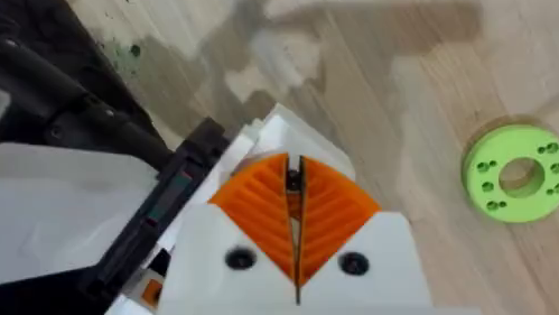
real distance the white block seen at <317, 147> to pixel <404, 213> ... 217 millimeters
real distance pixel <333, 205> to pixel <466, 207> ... 287 millimeters
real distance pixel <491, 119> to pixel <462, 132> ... 27 millimeters
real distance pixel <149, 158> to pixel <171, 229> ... 35 millimeters
